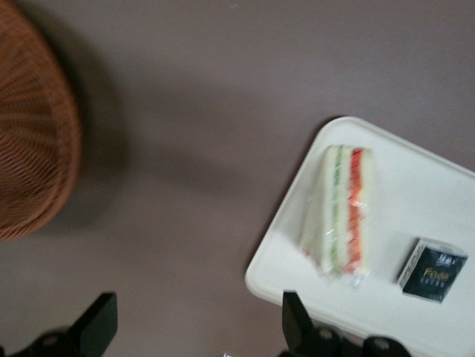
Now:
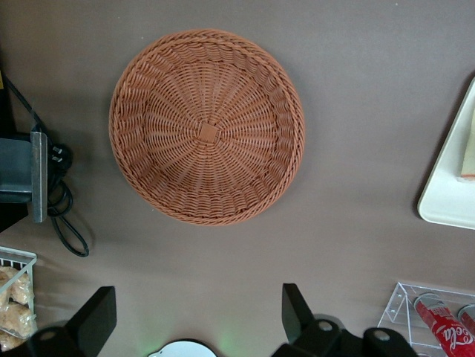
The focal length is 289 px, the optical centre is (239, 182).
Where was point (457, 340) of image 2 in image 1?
out of view
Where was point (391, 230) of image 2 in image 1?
[215, 292]
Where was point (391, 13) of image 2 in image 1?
[228, 17]
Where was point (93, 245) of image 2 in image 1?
out of view
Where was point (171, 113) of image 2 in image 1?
out of view
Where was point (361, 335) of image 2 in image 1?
out of view
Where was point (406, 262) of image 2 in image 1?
[231, 334]
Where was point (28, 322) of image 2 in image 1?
out of view
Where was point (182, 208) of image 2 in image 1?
out of view
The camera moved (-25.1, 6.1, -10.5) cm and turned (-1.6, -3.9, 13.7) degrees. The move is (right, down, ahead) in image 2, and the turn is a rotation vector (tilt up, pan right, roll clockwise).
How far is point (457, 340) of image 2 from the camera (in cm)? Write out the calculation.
Match in image 1: out of view, so can't triangulate
Estimated depth ≈ 49.1 cm
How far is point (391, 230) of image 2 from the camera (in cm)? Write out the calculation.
Match in image 1: (215, 292)
Lens distortion: small
Without the rotation = (215, 292) rotated by (1.6, 3.9, -13.7) degrees = (260, 283)
Parallax in x = 260 - 391 = -131 px
Pixels from centre = 260 - 239 = 21 px
Depth = (focal length · move right - pixels from centre · move ahead) / parallax = (289 · (-25.1) - 21 · (-10.5)) / (-131) = (-7253.9 - (-220.5)) / (-131) = -7033.4 / (-131) = 53.7 cm
